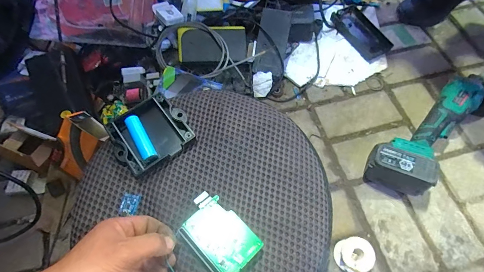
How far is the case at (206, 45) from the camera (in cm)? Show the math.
Endpoints: (177, 45), (246, 43)
True size ≈ 16.3 cm
Apparent size = √((246 − 177)² + (45 − 43)²) = 69 px
Focal length ≈ 270 px
Distance from the camera = focal length × true size / apparent size = 270 × 16.3 / 69 = 63.8 cm
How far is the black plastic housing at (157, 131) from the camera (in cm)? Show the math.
Endpoints: (121, 155), (186, 119)
True size ≈ 9.9 cm
Apparent size = √((186 − 121)² + (155 − 119)²) = 74 px
Distance from the camera = focal length × true size / apparent size = 270 × 9.9 / 74 = 36.1 cm
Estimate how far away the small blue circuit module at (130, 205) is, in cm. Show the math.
Endpoints: (129, 193), (129, 215)
True size ≈ 2.8 cm
Apparent size = 215 − 193 = 22 px
Distance from the camera = focal length × true size / apparent size = 270 × 2.8 / 22 = 34.4 cm
